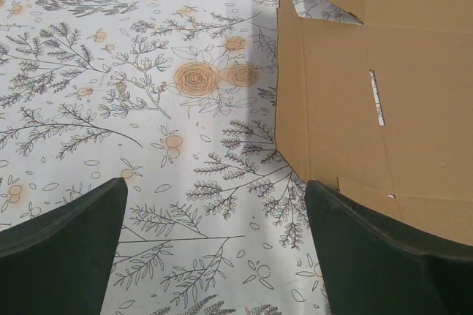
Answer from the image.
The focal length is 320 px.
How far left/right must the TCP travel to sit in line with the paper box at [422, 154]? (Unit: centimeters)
right by 15.6 centimeters

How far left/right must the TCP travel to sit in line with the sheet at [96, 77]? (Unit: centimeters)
left by 10.7 centimeters

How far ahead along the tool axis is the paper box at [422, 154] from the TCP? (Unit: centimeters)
about 6.9 centimeters

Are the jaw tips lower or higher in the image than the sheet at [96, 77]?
lower

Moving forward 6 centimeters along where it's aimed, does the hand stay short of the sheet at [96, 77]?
yep

